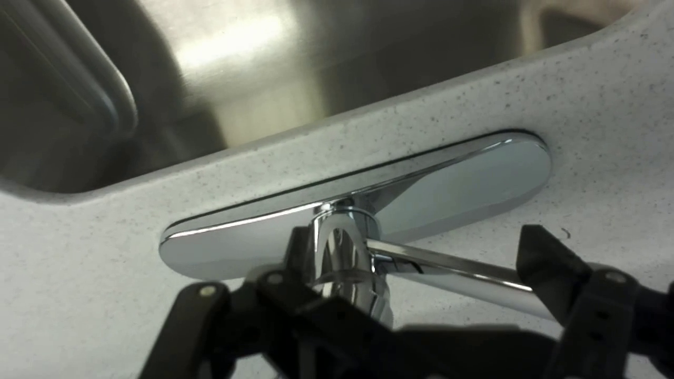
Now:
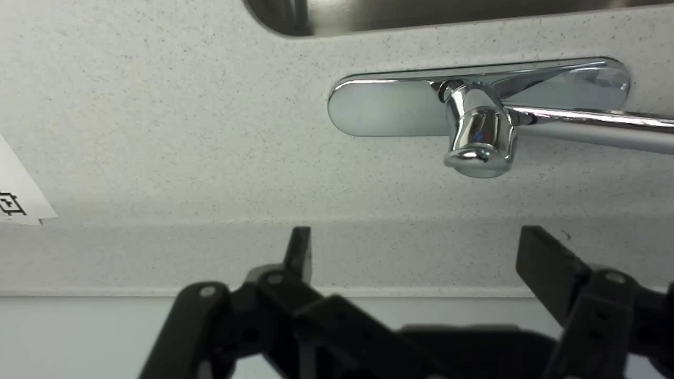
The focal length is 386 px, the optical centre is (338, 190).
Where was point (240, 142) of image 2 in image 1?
[90, 308]
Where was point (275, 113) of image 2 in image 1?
[110, 275]
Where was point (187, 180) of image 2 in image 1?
[56, 350]
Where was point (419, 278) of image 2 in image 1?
out of view
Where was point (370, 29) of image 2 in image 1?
[172, 166]
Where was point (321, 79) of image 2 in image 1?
[141, 234]
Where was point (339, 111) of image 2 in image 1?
[182, 261]
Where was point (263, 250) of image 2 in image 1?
out of view
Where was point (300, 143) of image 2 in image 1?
[161, 294]
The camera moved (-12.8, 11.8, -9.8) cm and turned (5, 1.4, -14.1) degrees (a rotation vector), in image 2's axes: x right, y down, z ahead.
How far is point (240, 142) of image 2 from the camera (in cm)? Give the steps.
Same point in image 1: (90, 308)
Lens distortion: small
With the camera's turn undone = (90, 308) rotated by (-5, -1.4, 14.1) degrees = (44, 279)
Parallax in x = 44 - 240 = -196 px
Pixels from centre = 44 - 338 = -294 px
Depth = (focal length * move right - pixels from centre * move ahead) / parallax = (386 * (-12.8) - (-294) * (-9.8)) / (-196) = (-4940.8 - 2881.2) / (-196) = -7822 / (-196) = 39.9 cm
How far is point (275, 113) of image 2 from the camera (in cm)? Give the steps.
Same point in image 1: (110, 275)
Lens distortion: small
With the camera's turn undone = (110, 275) rotated by (-5, -1.4, 14.1) degrees = (75, 250)
Parallax in x = 75 - 275 = -200 px
Pixels from centre = 75 - 338 = -263 px
Depth = (focal length * move right - pixels from centre * move ahead) / parallax = (386 * (-12.8) - (-263) * (-9.8)) / (-200) = (-4940.8 - 2577.4) / (-200) = -7518.2 / (-200) = 37.6 cm
